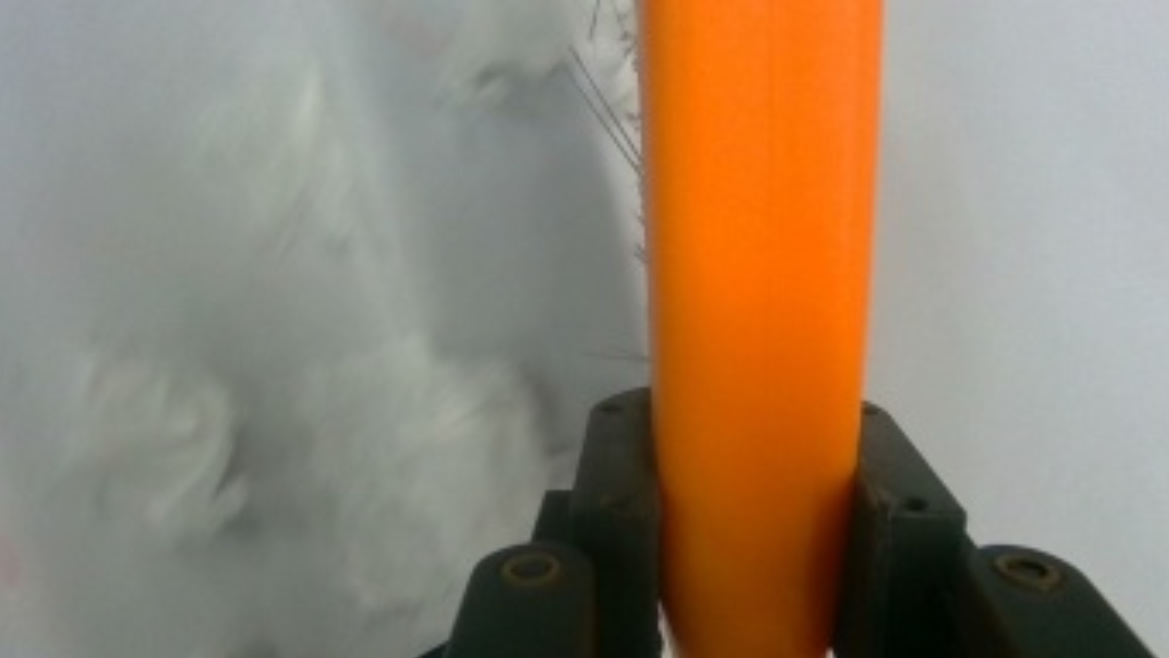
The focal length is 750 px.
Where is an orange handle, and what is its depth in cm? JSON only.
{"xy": [762, 66], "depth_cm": 6.8}
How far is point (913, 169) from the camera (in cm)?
19.2
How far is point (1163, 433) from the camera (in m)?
0.203
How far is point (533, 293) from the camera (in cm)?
17.1
